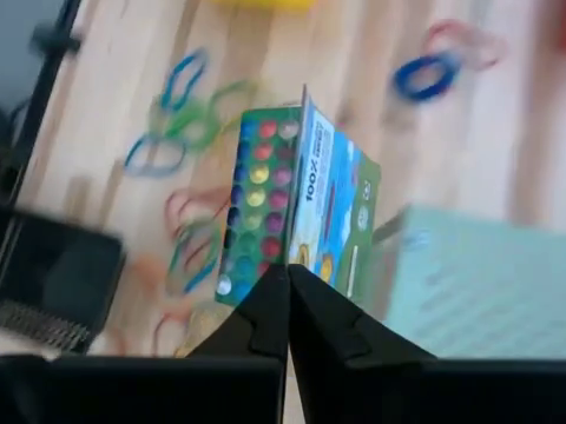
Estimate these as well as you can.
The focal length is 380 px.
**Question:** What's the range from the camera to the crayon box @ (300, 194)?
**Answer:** 13 cm.

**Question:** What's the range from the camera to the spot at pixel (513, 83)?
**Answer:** 41 cm.

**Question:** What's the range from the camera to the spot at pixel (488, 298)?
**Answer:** 24 cm.

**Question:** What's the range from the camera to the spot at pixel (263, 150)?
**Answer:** 13 cm.

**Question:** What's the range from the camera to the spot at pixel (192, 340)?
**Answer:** 37 cm.

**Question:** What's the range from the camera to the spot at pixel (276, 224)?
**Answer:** 12 cm.

